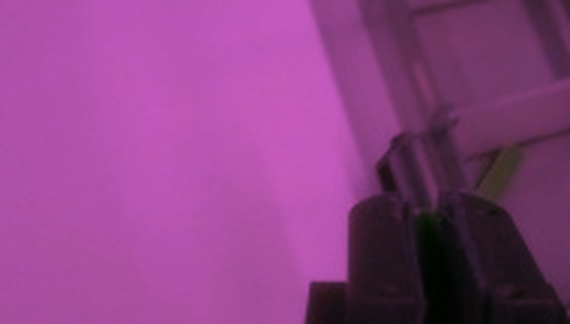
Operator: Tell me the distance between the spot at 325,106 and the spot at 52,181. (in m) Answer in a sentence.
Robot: I'd say 0.077 m.
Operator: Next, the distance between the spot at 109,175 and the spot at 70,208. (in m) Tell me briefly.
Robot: Roughly 0.013 m.
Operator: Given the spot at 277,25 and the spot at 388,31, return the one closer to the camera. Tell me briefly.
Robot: The spot at 388,31, I think.
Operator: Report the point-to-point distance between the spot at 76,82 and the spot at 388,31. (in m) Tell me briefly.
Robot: Somewhere around 0.089 m.
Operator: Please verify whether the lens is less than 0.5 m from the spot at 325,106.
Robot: Yep
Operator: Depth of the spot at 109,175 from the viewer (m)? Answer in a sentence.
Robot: It's 0.183 m away.
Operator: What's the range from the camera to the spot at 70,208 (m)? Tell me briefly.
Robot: Somewhere near 0.181 m.
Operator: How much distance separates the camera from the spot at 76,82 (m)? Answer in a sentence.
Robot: The spot at 76,82 sits about 0.191 m away.
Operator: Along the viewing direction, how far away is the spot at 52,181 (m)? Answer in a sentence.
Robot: It's roughly 0.183 m from the lens.
